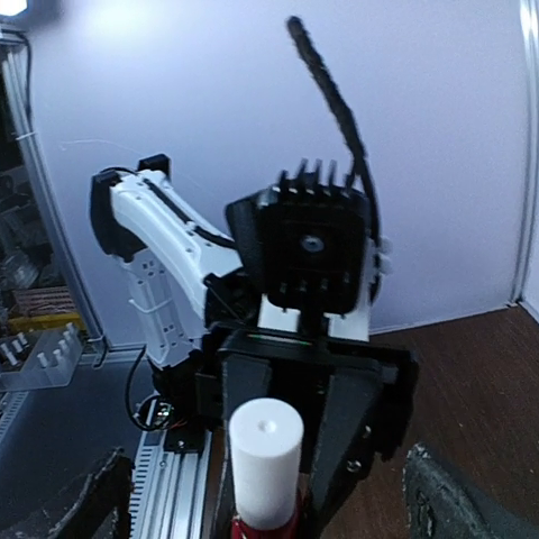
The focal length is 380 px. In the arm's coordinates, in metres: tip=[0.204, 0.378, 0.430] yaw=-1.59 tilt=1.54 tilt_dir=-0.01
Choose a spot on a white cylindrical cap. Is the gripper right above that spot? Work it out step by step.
White cylindrical cap: at (265, 426)
Going straight down, the gripper lands at: (268, 470)
Gap right in the picture ~ 0.003 m
Gap up in the picture ~ -0.009 m, ignoring height (the point only appears above the landing spot because of the viewpoint)
Picture right, in the arm's axes = (cos(yaw), sin(yaw)) = (cos(-1.59), sin(-1.59)) = (-0.019, -1.000)
Picture up, in the arm's axes = (-sin(yaw), cos(yaw)) = (1.000, -0.019)
Move = gap right * picture right + gap up * picture up = 0.003 * (-0.019, -1.000) + (-0.009) * (1.000, -0.019) = (-0.009, -0.003) m
New position = tip + move = (0.204, 0.378) + (-0.009, -0.003) = (0.195, 0.375) m
Length of the move = sqrt((-0.009)**2 + (-0.003)**2) = 0.009 m
Lined up (within 0.02 m)? 0.009 < 0.02, so yes
